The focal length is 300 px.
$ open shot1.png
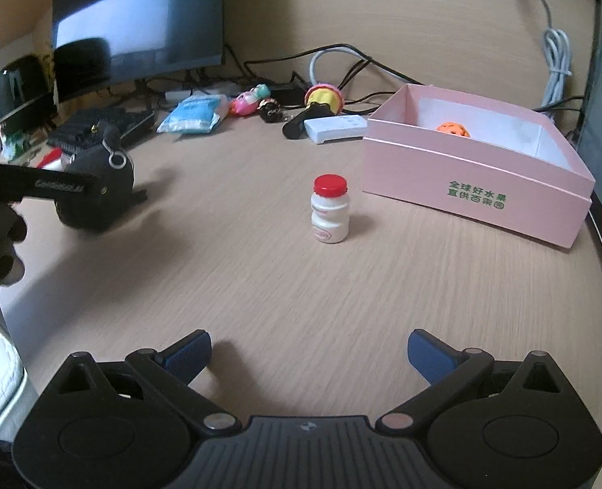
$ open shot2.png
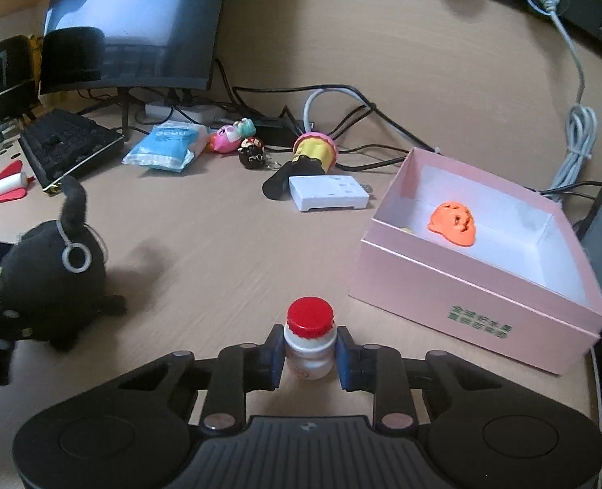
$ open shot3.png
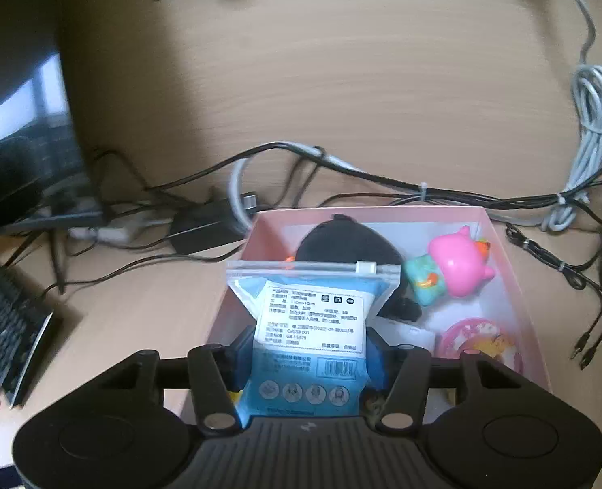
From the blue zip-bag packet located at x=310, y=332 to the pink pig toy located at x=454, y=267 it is 12.9cm.
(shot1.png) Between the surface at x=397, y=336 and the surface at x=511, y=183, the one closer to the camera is the surface at x=397, y=336.
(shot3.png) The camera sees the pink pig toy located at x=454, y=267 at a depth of 19.0cm.
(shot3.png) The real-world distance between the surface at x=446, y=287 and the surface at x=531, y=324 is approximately 7.2cm.
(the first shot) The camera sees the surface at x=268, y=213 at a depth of 24.6cm.
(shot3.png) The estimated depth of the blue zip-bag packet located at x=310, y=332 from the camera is 11.6cm.
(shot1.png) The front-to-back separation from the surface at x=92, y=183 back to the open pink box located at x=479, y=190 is 3.6cm.
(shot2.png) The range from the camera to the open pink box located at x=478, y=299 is 17.0cm.
